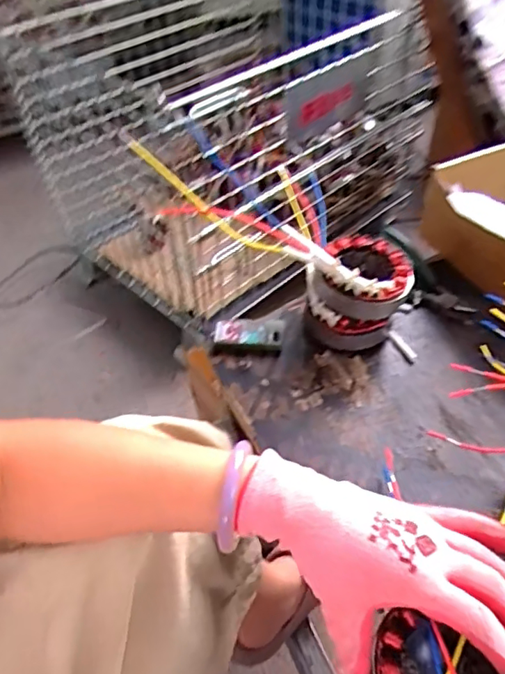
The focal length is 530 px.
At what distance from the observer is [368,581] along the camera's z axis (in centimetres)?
30.2

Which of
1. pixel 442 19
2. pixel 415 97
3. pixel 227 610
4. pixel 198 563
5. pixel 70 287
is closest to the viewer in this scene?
pixel 198 563

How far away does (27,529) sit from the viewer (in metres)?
0.348

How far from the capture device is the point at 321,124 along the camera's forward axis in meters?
1.036

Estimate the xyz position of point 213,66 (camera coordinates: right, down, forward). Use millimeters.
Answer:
(-123, -862, 1682)

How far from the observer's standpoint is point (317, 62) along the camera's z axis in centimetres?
98.1

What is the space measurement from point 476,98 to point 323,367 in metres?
0.927

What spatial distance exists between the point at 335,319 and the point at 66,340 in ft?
3.492

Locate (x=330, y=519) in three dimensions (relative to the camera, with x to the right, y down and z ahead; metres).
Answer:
(0.046, 0.107, 0.309)

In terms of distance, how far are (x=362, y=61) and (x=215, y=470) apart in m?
0.994

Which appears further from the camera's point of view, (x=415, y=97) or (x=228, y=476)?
(x=415, y=97)

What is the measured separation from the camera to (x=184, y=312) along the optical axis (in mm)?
1156

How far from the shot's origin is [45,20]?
52.17 inches

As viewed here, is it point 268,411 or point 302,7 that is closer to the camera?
point 268,411

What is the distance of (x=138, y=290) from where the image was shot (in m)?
1.237

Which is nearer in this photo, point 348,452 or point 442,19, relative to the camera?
point 348,452

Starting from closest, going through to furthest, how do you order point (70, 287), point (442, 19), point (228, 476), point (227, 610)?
point (228, 476)
point (227, 610)
point (442, 19)
point (70, 287)

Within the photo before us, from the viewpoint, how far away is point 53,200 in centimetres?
143.6

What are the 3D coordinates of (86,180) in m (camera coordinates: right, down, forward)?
(-0.443, -0.417, 1.407)

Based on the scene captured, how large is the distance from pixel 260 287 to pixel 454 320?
2.292ft

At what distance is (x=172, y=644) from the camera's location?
1.397 ft

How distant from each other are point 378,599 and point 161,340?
1010 mm

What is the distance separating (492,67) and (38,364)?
125.8cm
